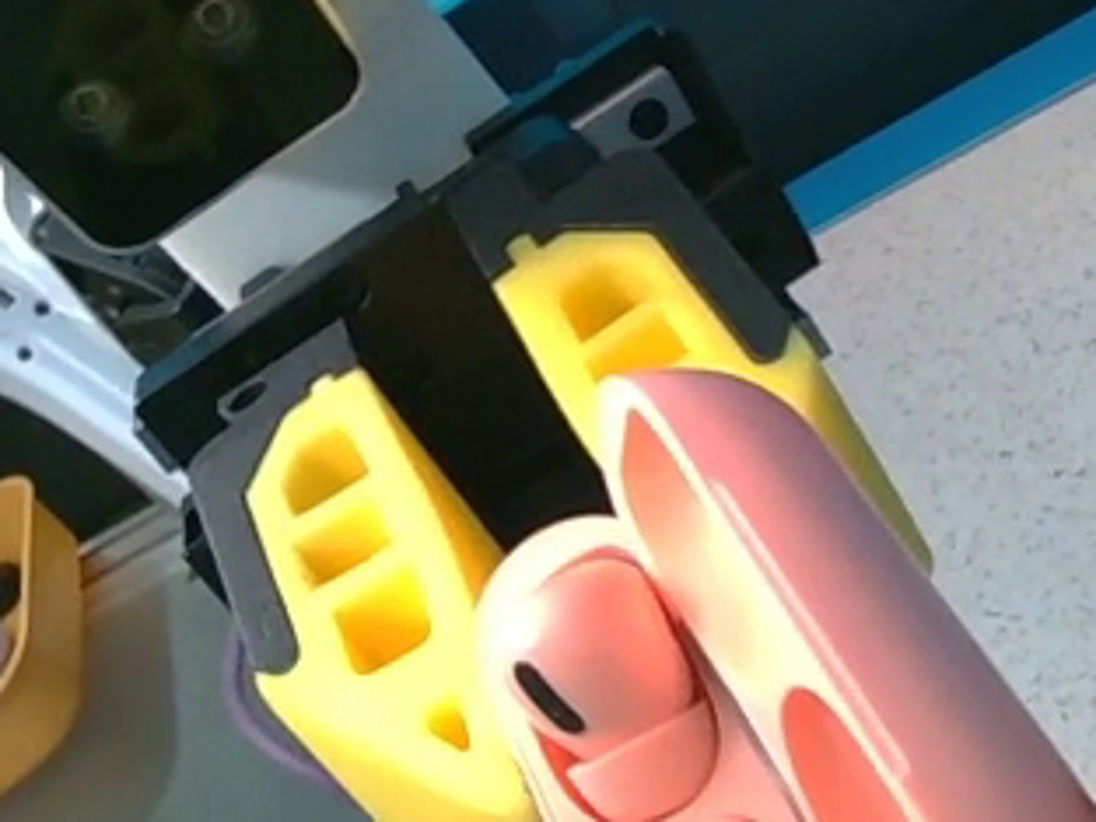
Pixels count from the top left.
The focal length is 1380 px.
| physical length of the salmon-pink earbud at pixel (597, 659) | 0.8 inches |
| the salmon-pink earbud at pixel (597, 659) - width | 0.6 inches |
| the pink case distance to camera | 3.4 inches |
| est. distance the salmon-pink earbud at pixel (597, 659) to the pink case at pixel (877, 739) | 1.2 inches |
